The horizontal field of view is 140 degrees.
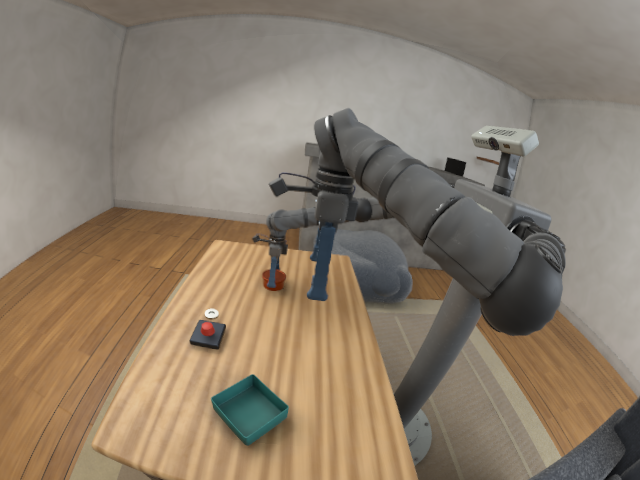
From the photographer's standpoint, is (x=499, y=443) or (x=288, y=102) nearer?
(x=499, y=443)

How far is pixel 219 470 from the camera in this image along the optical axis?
387mm

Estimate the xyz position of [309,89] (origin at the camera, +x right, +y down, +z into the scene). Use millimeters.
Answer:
(-137, -1959, 3033)

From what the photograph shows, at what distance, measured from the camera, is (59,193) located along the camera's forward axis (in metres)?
2.117

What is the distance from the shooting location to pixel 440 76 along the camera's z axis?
2977mm

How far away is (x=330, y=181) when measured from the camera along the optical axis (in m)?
0.397

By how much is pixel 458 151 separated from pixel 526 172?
143.8cm

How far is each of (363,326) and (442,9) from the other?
2.967 m

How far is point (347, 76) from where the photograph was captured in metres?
2.980

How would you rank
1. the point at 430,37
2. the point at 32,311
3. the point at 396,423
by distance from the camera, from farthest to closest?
the point at 430,37 > the point at 32,311 > the point at 396,423

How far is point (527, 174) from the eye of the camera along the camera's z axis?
11.078 ft

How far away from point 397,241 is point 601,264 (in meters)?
2.830

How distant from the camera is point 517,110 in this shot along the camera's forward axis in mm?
3143

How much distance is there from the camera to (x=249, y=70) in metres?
2.870

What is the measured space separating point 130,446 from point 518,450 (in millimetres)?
1897

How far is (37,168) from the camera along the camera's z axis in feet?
5.414

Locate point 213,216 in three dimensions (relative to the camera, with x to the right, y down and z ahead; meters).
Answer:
(-1.567, -0.346, 3.637)

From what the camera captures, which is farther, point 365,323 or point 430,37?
point 430,37

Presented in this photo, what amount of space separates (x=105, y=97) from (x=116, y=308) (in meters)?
3.218

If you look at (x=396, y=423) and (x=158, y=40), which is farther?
(x=158, y=40)

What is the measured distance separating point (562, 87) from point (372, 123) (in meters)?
2.959

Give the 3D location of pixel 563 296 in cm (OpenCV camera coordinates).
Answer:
(338.0, 78.4, 247.0)

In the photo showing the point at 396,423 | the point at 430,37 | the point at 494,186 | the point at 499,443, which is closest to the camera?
the point at 396,423
